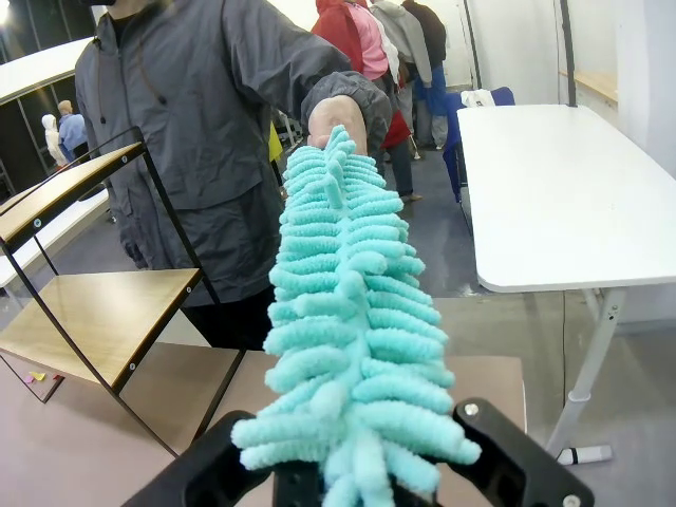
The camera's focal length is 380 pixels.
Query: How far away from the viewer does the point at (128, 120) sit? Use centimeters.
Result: 55.8 centimeters
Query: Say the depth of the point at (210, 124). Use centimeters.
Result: 56.1 centimeters
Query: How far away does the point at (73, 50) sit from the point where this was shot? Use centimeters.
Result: 460.9 centimeters
